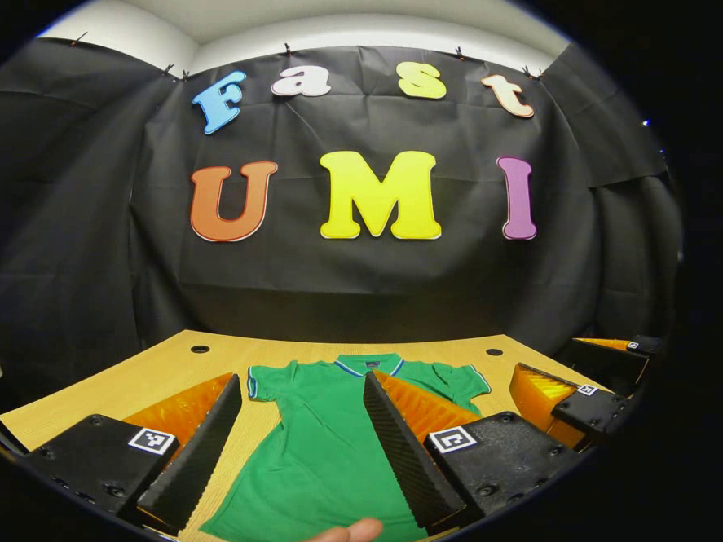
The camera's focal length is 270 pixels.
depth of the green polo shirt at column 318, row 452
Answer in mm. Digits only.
264

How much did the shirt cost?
I can't tell from the photo.

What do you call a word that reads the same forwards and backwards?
A word that reads the same in both directions is called a palindrome.

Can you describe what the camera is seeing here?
A short-sleeved garment with a collar is spread out on a table, with black and orange gripper jaws reaching in over it. Behind the table hangs a dark cloth backdrop decorated with large colourful letters. The view is curved and darkened at the edges, as with a fisheye lens.

